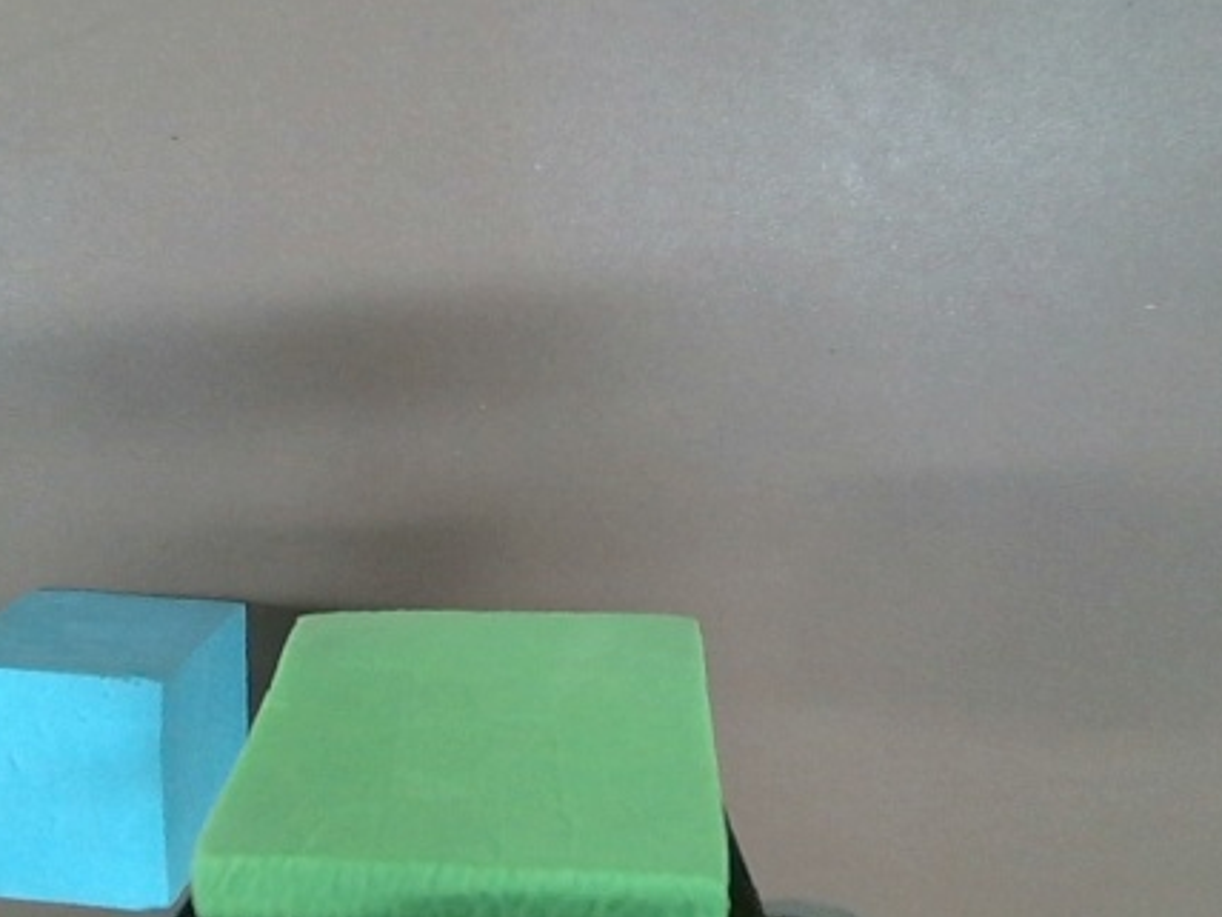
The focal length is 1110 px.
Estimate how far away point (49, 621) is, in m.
0.29
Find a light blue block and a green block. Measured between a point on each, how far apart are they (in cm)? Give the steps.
Light blue block: pixel (78, 727), depth ≈ 25.5 cm
Green block: pixel (463, 849), depth ≈ 11.5 cm
Offset across the image ≈ 10.5 cm
Depth offset = 25.5 − 11.5 = 14.0 cm
Distance = √(offset across the image² + depth offset²) = √(10.5² + 14.0²) = 17.5 cm
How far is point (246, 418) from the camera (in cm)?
29.9
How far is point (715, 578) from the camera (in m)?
0.30
